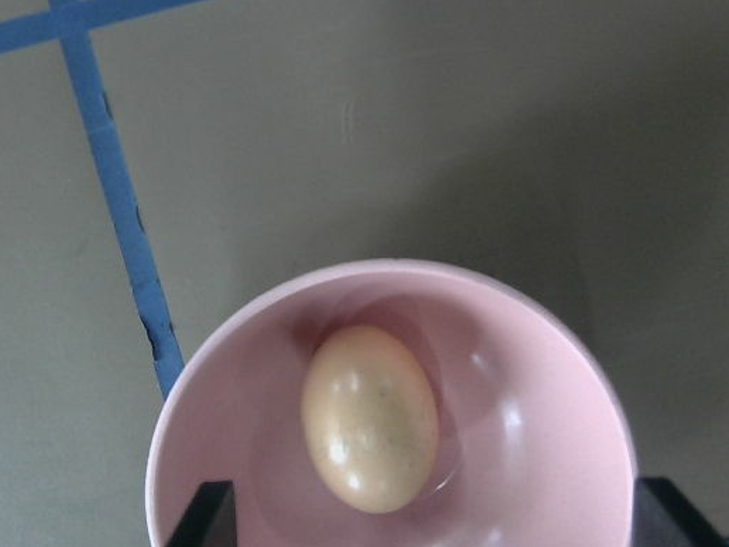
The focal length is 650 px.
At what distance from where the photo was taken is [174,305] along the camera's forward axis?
0.227 meters

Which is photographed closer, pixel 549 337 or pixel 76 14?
pixel 549 337

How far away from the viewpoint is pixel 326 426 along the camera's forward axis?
20.4cm

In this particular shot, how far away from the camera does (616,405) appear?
176mm

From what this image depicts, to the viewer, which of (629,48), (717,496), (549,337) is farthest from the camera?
(717,496)

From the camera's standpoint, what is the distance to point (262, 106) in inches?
8.56

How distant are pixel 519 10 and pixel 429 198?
2.70 inches

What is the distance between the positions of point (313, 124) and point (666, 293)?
0.135 metres

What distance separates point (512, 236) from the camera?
0.223 meters

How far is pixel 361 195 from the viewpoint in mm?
221

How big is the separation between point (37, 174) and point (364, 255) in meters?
0.114

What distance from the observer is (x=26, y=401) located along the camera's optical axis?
0.234m

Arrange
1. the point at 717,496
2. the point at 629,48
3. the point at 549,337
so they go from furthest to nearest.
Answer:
the point at 717,496
the point at 629,48
the point at 549,337

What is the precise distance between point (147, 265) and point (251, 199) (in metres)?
0.043

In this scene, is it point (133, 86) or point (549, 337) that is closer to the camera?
point (549, 337)

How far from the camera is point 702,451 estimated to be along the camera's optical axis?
0.763ft

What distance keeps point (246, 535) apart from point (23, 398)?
96 millimetres

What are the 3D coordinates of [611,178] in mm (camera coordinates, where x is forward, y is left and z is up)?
(220, -84, 32)

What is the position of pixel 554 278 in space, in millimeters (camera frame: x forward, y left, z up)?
(225, -66, -2)

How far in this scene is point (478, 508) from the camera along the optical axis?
0.223 meters

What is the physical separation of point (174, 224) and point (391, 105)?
0.084 metres

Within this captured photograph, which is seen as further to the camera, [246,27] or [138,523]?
[138,523]

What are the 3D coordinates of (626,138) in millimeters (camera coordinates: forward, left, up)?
(218, -89, 46)
